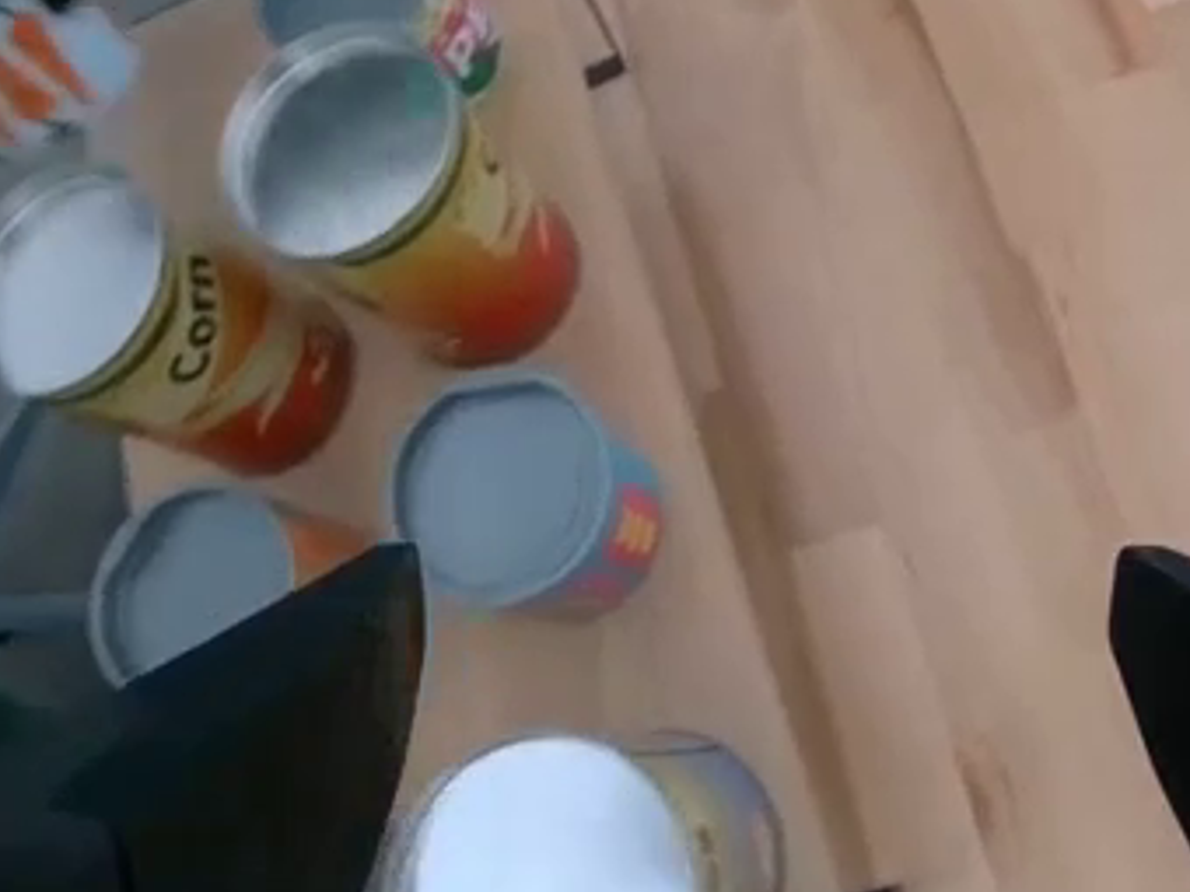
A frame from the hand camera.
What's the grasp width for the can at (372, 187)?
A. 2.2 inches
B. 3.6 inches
A

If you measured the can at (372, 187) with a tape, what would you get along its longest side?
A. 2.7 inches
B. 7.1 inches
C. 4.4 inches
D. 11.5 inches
C

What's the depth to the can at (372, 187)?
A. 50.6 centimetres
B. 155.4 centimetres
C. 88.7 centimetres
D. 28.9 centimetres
D

